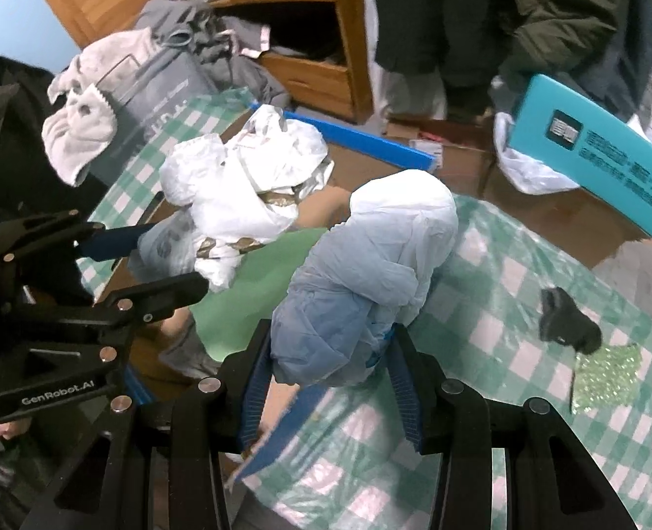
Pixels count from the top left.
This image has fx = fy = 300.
which is deeper the surface at (467, 77) or the pale blue-white bag wad at (372, 269)
Return JSON.
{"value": "surface at (467, 77)"}
Distance, the green checked cloth at (515, 279) to the pale blue-white bag wad at (372, 269) in metres? Return JSON.
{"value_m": 0.259}
Which of the green checked cloth at (515, 279) or the surface at (378, 220) is the shorter distance from the camera? Return JSON.
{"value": "surface at (378, 220)"}
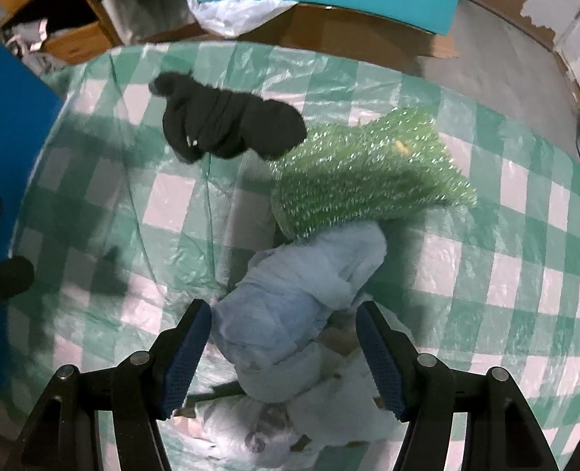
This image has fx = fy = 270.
which is deeper the surface at (148, 162) or the light blue cloth at (294, 296)
Return JSON.
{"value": "surface at (148, 162)"}
Distance, the light blue cloth at (294, 296) to the green bubble wrap at (364, 173) in metres? Return JSON.
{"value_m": 0.071}
Which of the black sock at (228, 124) or the surface at (110, 381) is the shorter distance from the camera? Return JSON.
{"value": "surface at (110, 381)"}
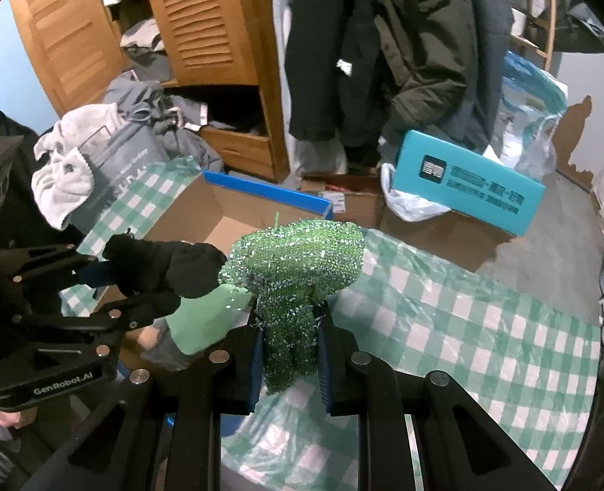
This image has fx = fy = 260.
which is deeper the surface at (502, 148) or the green-and-white checked cloth at (450, 308)
Return JSON.
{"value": "surface at (502, 148)"}
Distance, the green-and-white checked cloth at (450, 308) to the surface at (174, 269) in metres? Return JSON.
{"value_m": 0.361}
Which of the surface at (151, 273) or the surface at (390, 249) is the shorter distance from the camera? Return JSON.
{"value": "surface at (151, 273)"}
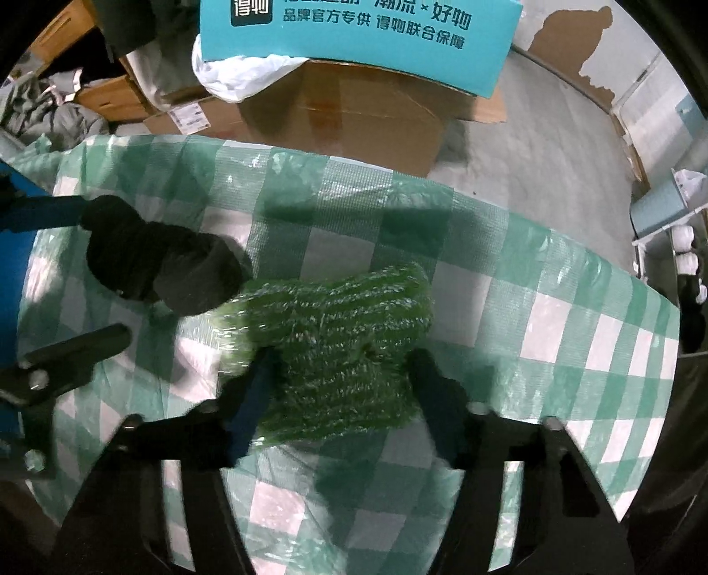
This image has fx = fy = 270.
which is deeper the brown cardboard box at (354, 120) or the green-and-white checked tablecloth at (553, 319)
Return JSON.
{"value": "brown cardboard box"}
Distance, the green-and-white checked tablecloth at (553, 319) to the brown cardboard box at (354, 120) in metres? Return JSON.
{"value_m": 0.342}
Which of the surface at (466, 161) or the surface at (248, 506) is the shorter distance from the camera? Return JSON.
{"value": "surface at (248, 506)"}
